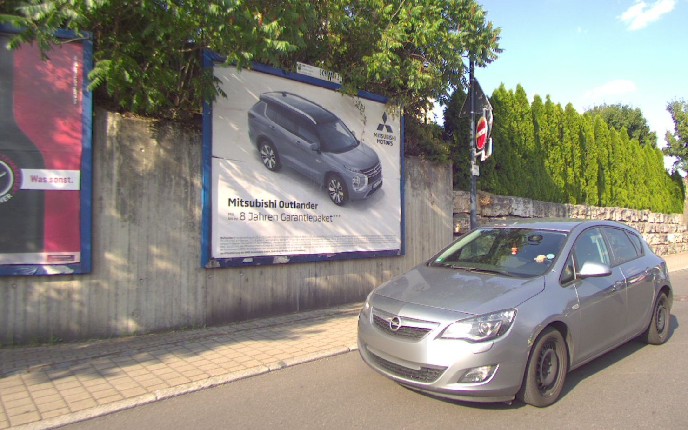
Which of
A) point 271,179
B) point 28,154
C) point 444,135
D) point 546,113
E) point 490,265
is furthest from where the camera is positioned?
point 546,113

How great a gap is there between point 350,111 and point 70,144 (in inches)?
157

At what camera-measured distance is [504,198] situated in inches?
430

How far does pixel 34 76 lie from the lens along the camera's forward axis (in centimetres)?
558

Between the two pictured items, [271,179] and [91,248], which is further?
[271,179]

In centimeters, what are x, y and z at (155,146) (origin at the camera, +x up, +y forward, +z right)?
(83, 595, -235)

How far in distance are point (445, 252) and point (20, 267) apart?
15.6 feet

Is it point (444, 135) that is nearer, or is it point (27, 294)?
point (27, 294)

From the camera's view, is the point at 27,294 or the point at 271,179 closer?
the point at 27,294

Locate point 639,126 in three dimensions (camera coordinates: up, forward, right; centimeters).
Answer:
(627, 3260, 2186)

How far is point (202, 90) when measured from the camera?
587cm

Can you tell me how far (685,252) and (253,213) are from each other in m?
19.6

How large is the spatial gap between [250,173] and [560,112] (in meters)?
11.3

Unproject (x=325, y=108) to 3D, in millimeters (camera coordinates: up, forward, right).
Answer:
(1640, 7379, -277)

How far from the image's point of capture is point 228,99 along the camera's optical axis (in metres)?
6.35

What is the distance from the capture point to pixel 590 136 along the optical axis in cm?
1528

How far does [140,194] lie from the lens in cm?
590

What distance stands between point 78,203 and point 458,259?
175 inches

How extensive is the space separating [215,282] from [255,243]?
2.43ft

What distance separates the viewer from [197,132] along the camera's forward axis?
20.3ft

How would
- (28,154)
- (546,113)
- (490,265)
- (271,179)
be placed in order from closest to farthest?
(490,265)
(28,154)
(271,179)
(546,113)

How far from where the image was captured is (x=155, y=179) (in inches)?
233

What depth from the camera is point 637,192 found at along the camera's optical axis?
1799cm
